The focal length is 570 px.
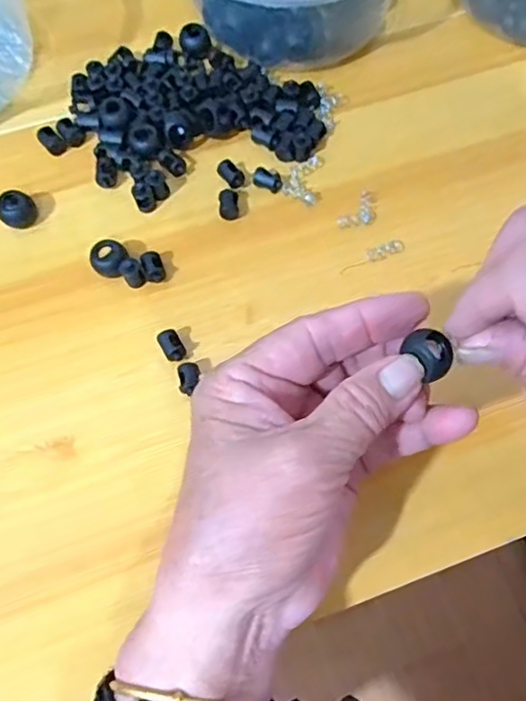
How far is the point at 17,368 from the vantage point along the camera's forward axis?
0.928ft

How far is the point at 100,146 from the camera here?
32.8 centimetres

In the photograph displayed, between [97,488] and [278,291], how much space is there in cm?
12.5

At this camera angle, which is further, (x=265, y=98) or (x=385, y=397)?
(x=265, y=98)

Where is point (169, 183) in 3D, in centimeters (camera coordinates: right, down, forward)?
(-4.5, -8.3, 32.2)

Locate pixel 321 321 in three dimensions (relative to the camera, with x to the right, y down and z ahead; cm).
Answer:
(2.1, -0.8, 19.4)

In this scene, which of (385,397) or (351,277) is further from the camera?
(351,277)

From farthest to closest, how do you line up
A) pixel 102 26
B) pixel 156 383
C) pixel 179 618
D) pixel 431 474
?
pixel 102 26 > pixel 156 383 > pixel 431 474 > pixel 179 618

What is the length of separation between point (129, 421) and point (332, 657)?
19.67 inches

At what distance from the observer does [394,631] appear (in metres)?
0.633

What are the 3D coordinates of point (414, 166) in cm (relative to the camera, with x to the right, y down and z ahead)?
(8.4, -9.6, 31.8)

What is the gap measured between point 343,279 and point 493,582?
0.535m

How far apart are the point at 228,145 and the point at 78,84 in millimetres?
87

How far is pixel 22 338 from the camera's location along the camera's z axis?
29.1 centimetres

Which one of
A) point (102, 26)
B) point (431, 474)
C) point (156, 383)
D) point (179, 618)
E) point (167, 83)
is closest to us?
point (179, 618)

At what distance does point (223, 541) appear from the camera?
16.1cm

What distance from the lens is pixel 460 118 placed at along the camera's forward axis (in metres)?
0.330

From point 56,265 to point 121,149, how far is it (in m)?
0.070

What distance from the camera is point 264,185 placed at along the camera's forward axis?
0.312m

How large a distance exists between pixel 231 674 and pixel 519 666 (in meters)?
0.600

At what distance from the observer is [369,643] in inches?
24.71

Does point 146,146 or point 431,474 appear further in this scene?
point 146,146

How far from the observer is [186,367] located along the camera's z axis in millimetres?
269
